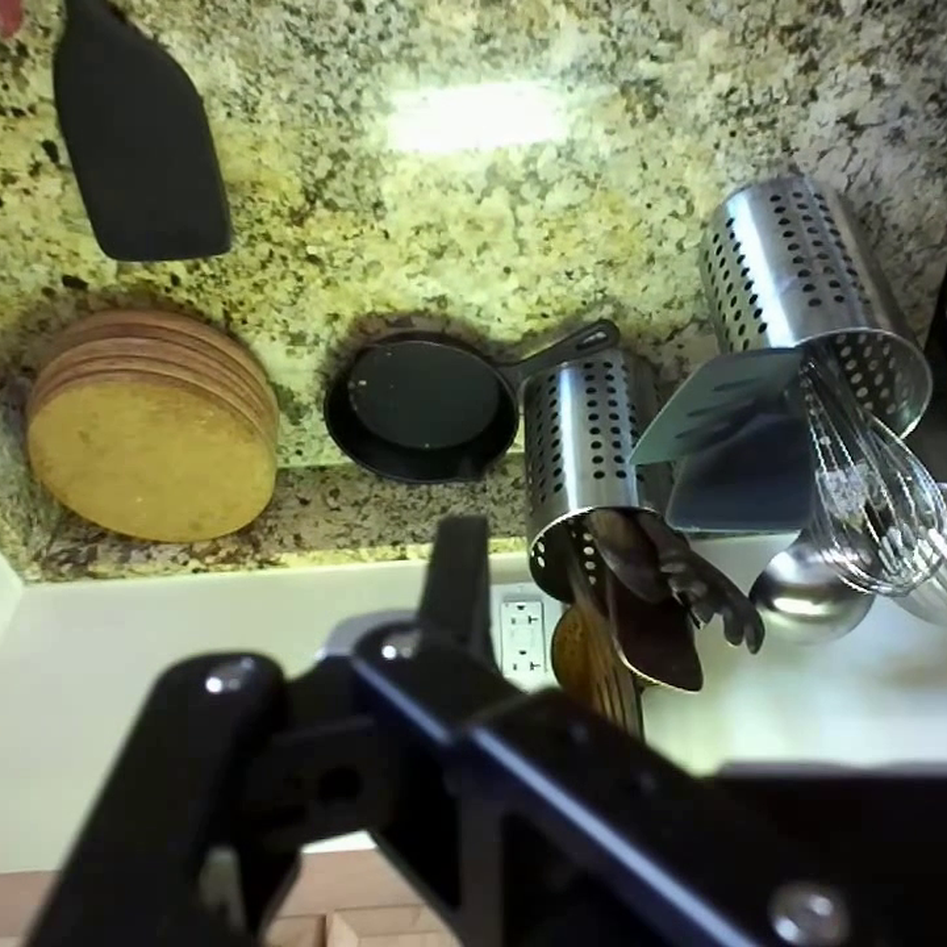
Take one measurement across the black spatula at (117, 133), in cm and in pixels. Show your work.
True span ≈ 9.7 cm
Edge pixels: (67, 148), (202, 110)
Span in the image = √((202 − 67)² + (148 − 110)²) = 140 px
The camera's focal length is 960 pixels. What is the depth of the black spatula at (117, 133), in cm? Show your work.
Depth = focal length × true span ÷ span in the image = 960 × 9.7 ÷ 140 = 66.5 cm
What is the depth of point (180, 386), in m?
0.698
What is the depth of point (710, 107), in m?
0.650
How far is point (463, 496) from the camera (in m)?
0.836
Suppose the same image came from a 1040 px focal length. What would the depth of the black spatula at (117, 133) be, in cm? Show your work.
Depth = focal length × true span ÷ span in the image = 1040 × 9.7 ÷ 140 = 72.1 cm
